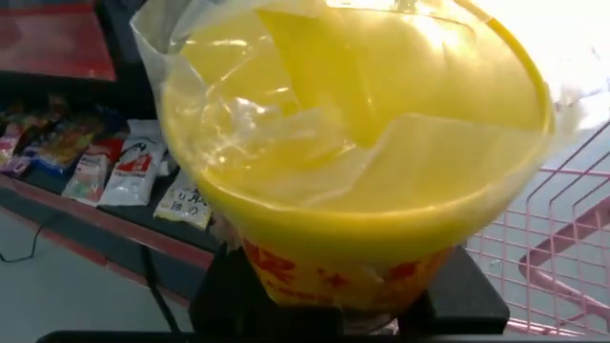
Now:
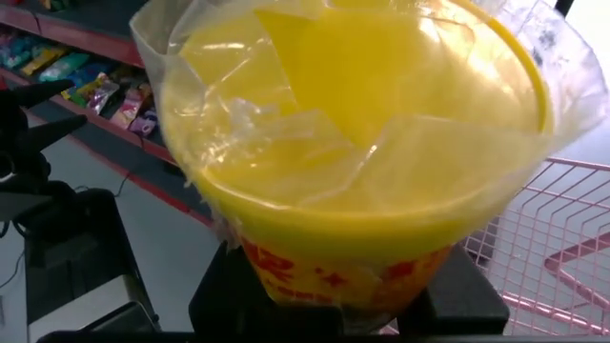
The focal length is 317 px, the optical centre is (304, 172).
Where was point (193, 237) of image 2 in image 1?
[112, 296]
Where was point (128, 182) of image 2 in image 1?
[40, 237]
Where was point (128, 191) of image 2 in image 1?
[42, 250]
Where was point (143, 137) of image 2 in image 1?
[15, 178]
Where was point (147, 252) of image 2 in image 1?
[55, 324]
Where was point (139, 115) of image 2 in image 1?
[16, 153]
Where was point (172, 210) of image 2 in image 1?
[90, 265]
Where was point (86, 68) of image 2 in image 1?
out of view
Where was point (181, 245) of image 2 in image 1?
[97, 308]
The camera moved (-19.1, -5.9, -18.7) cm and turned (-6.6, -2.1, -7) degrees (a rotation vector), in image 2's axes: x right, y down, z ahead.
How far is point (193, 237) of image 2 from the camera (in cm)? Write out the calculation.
Match in image 1: (112, 296)
Lens distortion: small
Without the rotation = (112, 296) rotated by (6.6, 2.1, 7) degrees = (123, 232)
Parallax in x = 123 − 193 = -70 px
Pixels from centre = 123 − 304 = -181 px
Depth = (focal length × move right − pixels from centre × move ahead) / parallax = (317 × (-19.1) − (-181) × (-18.7)) / (-70) = (-6054.7 − 3384.7) / (-70) = -9439.4 / (-70) = 134.8 cm
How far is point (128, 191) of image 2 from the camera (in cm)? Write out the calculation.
Match in image 1: (42, 250)
Lens distortion: small
Without the rotation = (42, 250) rotated by (6.6, 2.1, 7) degrees = (60, 180)
Parallax in x = 60 − 128 = -68 px
Pixels from centre = 60 − 304 = -244 px
Depth = (focal length × move right − pixels from centre × move ahead) / parallax = (317 × (-19.1) − (-244) × (-18.7)) / (-68) = (-6054.7 − 4562.8) / (-68) = -10617.5 / (-68) = 156.1 cm
